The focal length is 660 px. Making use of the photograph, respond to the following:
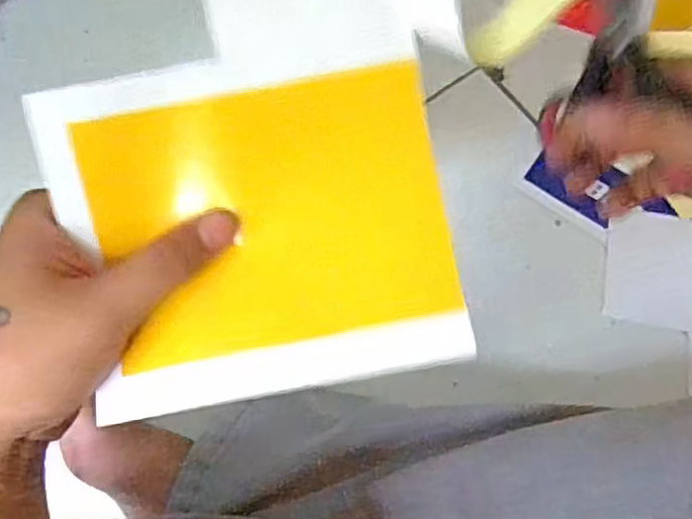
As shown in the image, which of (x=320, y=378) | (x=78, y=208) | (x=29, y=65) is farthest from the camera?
(x=29, y=65)

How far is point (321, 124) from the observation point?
0.23 m

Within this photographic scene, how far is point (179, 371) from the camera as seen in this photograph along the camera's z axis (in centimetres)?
23.1

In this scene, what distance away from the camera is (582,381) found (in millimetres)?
475

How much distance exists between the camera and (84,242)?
0.22 meters

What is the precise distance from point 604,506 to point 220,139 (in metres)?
0.25

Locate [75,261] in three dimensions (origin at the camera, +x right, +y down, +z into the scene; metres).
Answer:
(-0.090, 0.000, 0.213)

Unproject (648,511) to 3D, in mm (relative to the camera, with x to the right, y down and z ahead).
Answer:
(137, 115, 312)

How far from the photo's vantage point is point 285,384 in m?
0.24

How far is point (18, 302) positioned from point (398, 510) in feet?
0.81

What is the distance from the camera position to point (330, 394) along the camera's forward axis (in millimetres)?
422

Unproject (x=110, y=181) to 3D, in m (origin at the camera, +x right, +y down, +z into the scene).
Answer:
(-0.080, -0.026, 0.217)

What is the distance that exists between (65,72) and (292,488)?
15.91 inches

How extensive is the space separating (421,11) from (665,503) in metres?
0.24

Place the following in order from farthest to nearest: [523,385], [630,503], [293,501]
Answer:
[523,385], [293,501], [630,503]

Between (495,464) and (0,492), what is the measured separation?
0.25 m

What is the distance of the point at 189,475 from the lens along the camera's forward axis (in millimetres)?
390

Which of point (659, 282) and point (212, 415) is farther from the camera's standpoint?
point (659, 282)

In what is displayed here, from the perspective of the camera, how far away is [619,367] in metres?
0.48

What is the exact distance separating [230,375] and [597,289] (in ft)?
1.14

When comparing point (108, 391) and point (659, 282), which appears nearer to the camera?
point (108, 391)

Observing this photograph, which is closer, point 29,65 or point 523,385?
point 523,385

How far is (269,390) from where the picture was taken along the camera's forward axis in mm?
242
